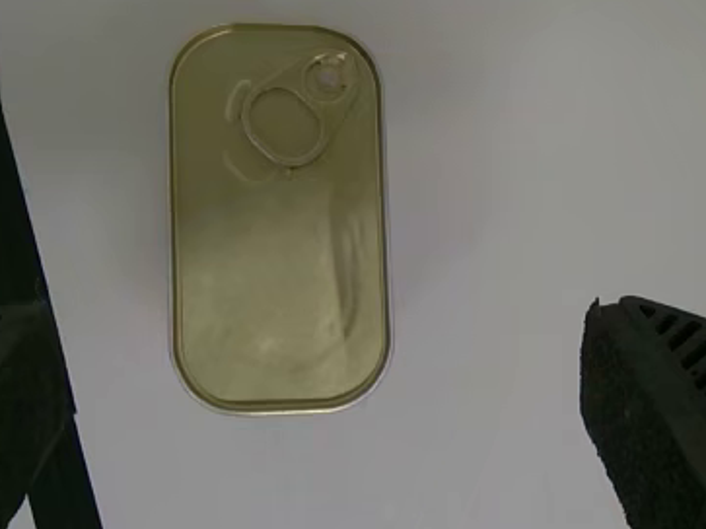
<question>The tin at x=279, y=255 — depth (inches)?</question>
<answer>7.8 inches.</answer>
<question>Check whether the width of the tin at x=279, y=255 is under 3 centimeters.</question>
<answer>Nope.</answer>
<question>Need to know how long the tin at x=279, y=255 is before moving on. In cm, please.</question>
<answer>10.0 centimeters.</answer>
